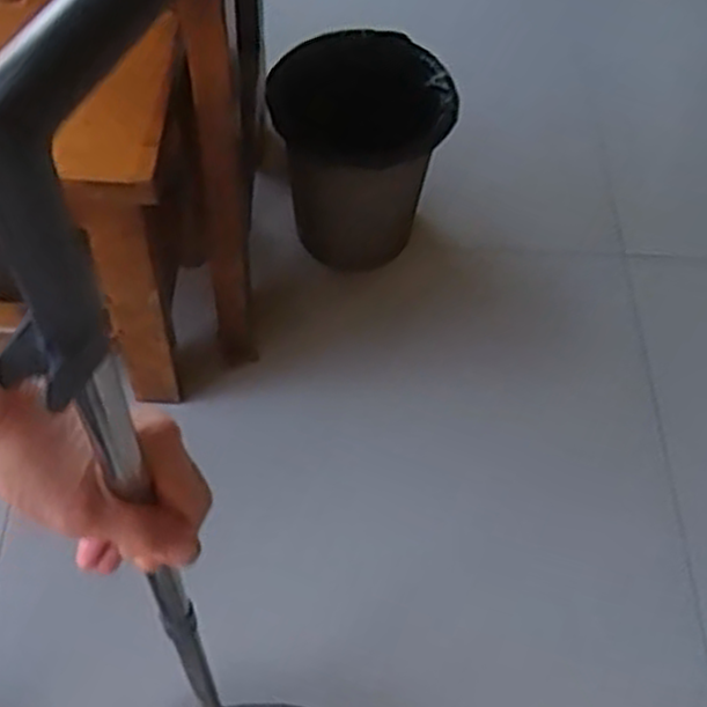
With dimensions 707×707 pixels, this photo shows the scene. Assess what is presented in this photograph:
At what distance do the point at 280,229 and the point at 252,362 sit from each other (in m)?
0.237

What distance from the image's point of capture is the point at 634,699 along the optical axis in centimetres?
92.9

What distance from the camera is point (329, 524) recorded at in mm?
1017

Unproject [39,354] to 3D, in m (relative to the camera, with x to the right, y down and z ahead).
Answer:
(-0.103, 0.000, 0.299)

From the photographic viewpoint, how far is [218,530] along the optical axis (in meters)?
1.012

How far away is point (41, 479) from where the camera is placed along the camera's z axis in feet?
1.285

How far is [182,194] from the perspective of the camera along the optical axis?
47.60 inches

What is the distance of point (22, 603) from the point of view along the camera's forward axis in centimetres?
162.0

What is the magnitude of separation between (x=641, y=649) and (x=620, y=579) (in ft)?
0.246

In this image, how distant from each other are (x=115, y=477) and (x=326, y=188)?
81.5 centimetres

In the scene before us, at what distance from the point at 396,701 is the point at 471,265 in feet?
2.000

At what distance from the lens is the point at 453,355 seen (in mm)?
1170

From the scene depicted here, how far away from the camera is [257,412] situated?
3.619 feet

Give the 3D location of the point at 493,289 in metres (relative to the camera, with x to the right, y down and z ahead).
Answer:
(0.195, -0.089, 1.249)

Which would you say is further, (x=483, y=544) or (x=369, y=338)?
(x=369, y=338)

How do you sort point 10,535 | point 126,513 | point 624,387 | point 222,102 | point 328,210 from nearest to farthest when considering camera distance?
point 126,513 < point 222,102 < point 624,387 < point 328,210 < point 10,535

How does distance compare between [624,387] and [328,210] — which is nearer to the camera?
[624,387]

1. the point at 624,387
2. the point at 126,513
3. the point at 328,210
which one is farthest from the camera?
the point at 328,210

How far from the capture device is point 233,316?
3.975ft

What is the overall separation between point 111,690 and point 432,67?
3.937 feet

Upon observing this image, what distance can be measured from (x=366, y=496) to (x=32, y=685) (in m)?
0.922

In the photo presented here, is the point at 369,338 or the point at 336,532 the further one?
the point at 369,338

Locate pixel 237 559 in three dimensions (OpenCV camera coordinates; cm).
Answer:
(-12.9, 22.9, 100.3)
